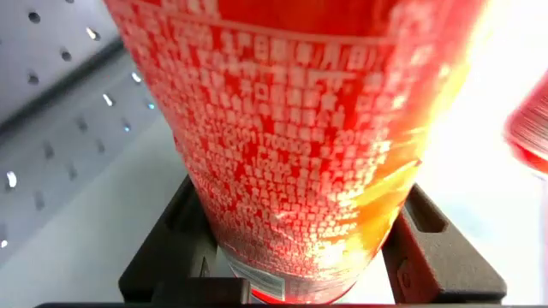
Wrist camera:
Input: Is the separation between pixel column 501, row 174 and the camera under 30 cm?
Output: yep
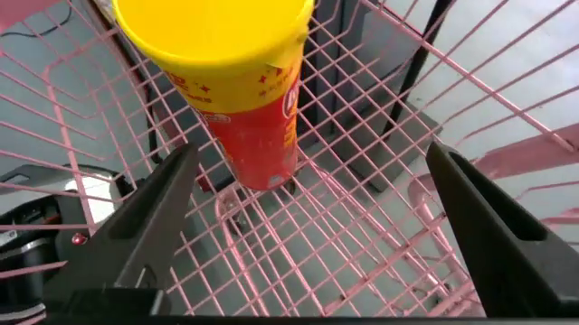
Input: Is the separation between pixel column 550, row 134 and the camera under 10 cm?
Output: nope
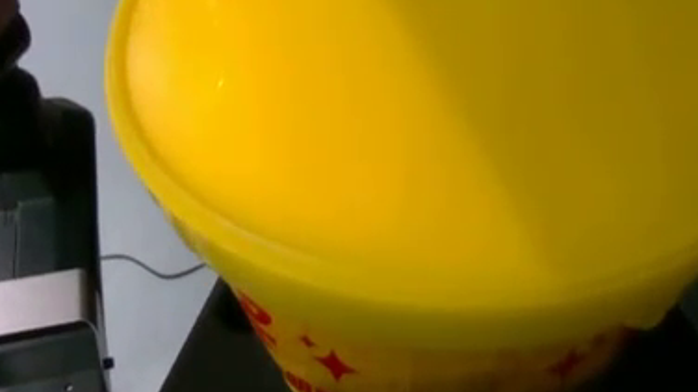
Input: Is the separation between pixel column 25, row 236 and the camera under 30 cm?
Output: nope
